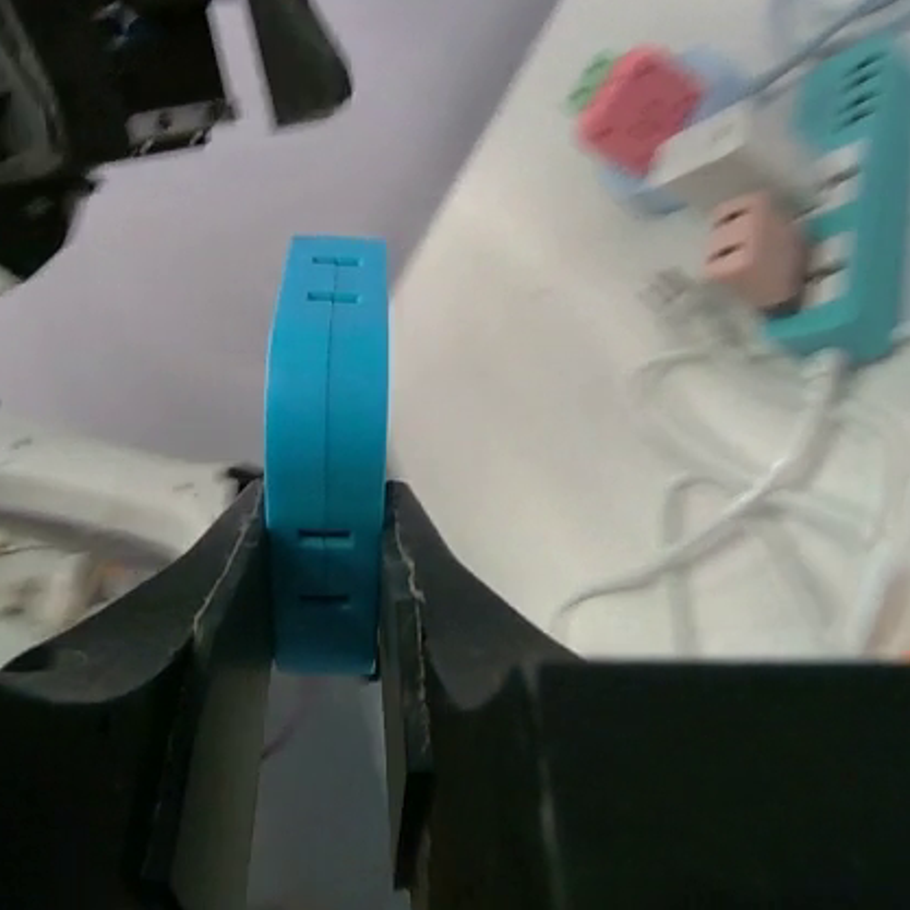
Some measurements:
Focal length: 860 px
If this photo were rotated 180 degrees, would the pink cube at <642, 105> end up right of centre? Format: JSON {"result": "no"}
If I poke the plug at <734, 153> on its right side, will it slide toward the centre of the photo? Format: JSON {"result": "yes"}
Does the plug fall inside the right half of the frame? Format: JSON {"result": "yes"}
